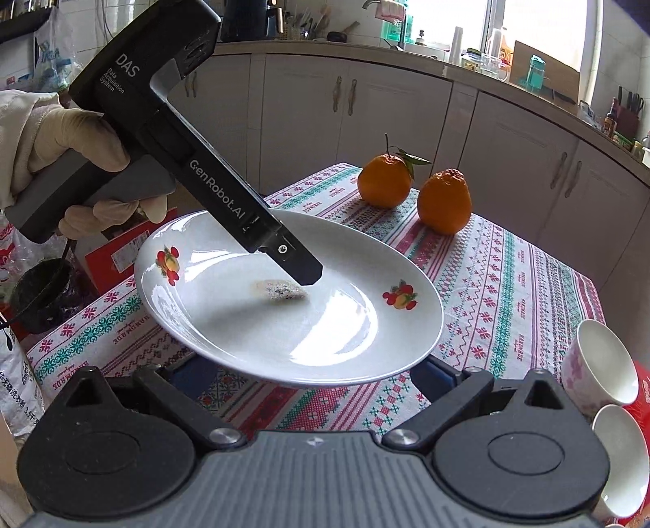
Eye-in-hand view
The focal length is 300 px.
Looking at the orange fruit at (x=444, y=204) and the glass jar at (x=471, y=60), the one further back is the glass jar.
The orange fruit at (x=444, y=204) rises 3.4 inches from the table.
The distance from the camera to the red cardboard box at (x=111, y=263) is 26.4 inches.
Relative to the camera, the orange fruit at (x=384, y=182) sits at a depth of 16.0 inches.
